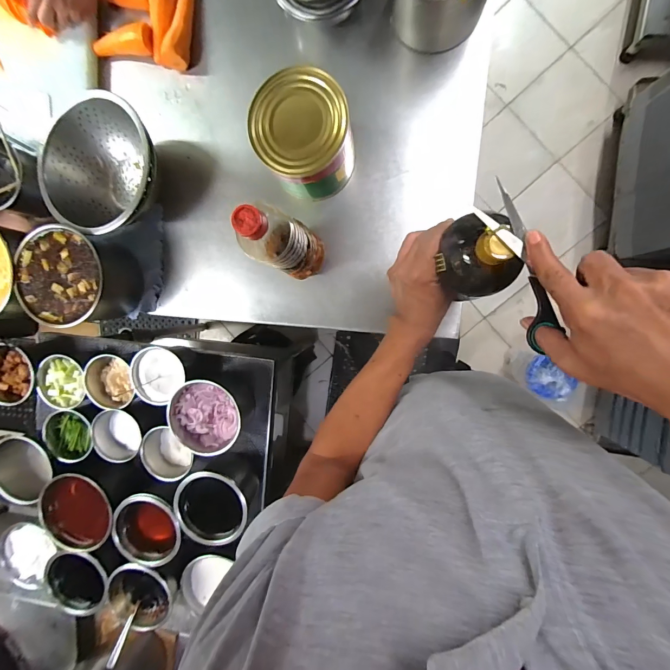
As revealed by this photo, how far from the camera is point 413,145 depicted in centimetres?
58.4

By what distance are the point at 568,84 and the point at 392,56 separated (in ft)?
3.693

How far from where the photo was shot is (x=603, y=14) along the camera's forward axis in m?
1.227

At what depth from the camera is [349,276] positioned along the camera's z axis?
0.624m

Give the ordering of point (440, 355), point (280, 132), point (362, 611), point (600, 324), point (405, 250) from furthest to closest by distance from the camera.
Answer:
point (440, 355) > point (280, 132) > point (405, 250) > point (600, 324) > point (362, 611)

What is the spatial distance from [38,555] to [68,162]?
35.49 inches

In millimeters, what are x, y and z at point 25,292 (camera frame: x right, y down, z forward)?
(-557, -77, 587)

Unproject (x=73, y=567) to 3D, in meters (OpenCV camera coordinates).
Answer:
(-0.594, 0.529, 0.741)

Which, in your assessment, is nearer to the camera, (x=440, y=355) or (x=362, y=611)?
(x=362, y=611)

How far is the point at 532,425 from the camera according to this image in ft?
1.055

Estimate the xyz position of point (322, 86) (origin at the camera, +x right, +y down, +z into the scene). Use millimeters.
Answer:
(-18, -357, 468)

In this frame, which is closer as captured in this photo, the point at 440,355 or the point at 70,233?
the point at 70,233

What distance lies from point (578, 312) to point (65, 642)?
4.893 feet

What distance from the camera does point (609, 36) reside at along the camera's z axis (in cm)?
122.7

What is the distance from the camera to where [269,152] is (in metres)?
0.498

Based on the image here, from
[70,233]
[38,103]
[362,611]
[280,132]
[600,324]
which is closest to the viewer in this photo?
[362,611]

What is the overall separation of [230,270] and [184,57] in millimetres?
389

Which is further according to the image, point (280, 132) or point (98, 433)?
point (98, 433)

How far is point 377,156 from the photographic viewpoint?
0.591 m

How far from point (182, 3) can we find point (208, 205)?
1.116 feet

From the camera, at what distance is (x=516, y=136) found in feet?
4.399

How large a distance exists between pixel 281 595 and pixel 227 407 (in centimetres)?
51.3

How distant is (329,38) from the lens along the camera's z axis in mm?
608
